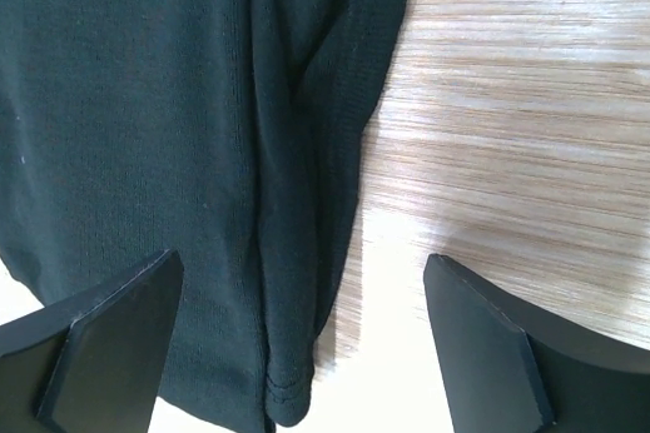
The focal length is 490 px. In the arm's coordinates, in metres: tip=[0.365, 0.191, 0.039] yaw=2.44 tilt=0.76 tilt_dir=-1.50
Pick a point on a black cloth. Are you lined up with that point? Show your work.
Black cloth: pixel (174, 64)
Where the gripper would land if lowered straight down: (323, 247)
Gap right in the image ≈ -0.048 m
Gap up in the image ≈ 0.057 m
Image right, in the arm's axes = (cos(yaw), sin(yaw)) = (cos(2.44), sin(2.44)) = (-0.764, 0.645)
Image up, in the arm's axes = (-sin(yaw), cos(yaw)) = (-0.645, -0.764)
Move = gap right × image right + gap up × image up = -0.048 × (-0.764, 0.645) + 0.057 × (-0.645, -0.764) = (0.000, -0.075) m
Target = tip + move = (0.365, 0.191) + (0.000, -0.075) = (0.365, 0.116) m
Distance to move = √(0.000² + (-0.075)²) = 0.075 m
Lined up (within 0.02 m)? 0.075 ≥ 0.02, so no
